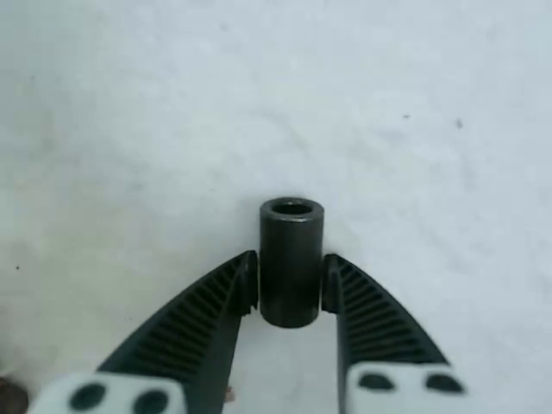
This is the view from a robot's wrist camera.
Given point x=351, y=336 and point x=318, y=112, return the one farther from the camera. point x=318, y=112
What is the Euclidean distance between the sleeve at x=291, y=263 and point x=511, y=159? 8.2 cm
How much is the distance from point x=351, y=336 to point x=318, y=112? 6.9 cm
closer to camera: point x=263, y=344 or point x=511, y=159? point x=511, y=159
